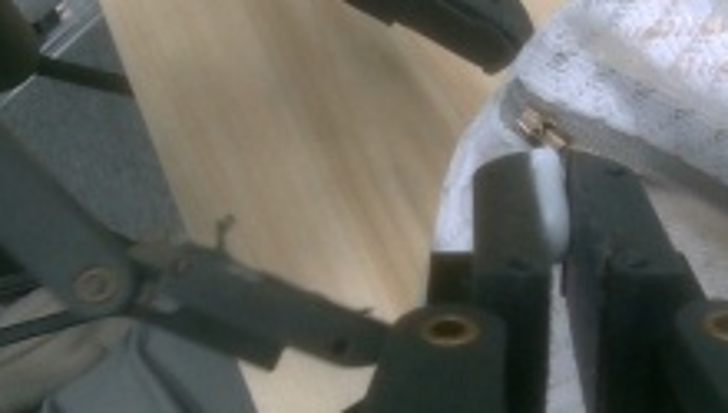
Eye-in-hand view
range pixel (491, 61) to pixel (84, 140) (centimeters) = 122.3
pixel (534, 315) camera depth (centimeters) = 7.4
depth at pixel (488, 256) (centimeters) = 7.7
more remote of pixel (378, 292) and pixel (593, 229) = pixel (378, 292)
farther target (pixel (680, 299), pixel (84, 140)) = pixel (84, 140)
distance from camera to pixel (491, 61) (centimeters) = 13.0
